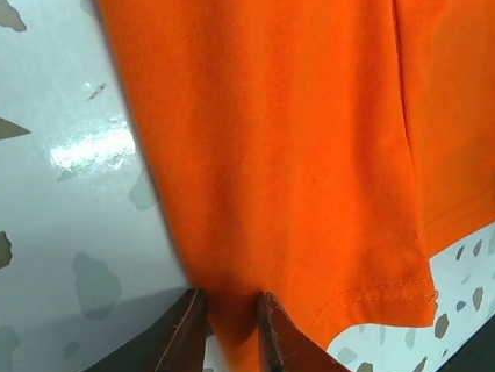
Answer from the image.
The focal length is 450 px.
Checking: how far is the orange t-shirt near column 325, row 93 from my camera right now?
A: 1.7 in
B: 11.0 in
C: 5.9 in
D: 3.2 in
C: 5.9 in
Side offset from my fingertips to the orange t-shirt?
A: left 1.3 in
B: right 1.3 in
B: right 1.3 in
